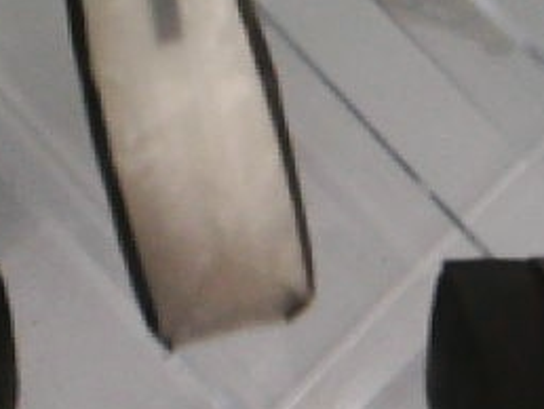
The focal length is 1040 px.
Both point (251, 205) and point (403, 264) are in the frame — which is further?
point (403, 264)

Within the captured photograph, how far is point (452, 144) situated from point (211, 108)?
0.171 m

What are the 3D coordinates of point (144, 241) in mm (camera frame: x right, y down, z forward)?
(-17, 5, 140)

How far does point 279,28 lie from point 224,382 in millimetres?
99

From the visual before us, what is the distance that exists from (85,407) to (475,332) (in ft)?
0.640

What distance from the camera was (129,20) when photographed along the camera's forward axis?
0.139 metres

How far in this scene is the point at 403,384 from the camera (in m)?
0.293

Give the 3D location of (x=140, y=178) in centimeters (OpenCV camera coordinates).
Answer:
(-1.8, -0.3, 13.9)

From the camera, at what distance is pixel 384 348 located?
0.963 feet

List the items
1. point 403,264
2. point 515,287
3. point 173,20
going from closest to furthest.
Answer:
1. point 515,287
2. point 173,20
3. point 403,264

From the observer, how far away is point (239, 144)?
0.461 ft

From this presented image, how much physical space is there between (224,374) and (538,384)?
19.5 cm

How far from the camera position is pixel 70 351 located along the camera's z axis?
11.18 inches

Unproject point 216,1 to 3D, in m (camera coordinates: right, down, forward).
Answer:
(-0.008, -0.028, 0.141)

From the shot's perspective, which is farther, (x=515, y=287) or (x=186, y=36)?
(x=186, y=36)

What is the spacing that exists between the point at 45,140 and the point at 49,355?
2.27 inches

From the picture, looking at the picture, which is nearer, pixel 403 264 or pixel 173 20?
pixel 173 20

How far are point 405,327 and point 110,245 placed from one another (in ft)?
0.274

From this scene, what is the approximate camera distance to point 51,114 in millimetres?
287

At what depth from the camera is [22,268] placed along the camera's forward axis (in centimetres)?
28.4

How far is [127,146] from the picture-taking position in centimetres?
13.9

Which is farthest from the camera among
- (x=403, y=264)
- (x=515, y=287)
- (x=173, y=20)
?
(x=403, y=264)

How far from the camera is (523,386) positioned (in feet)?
0.323
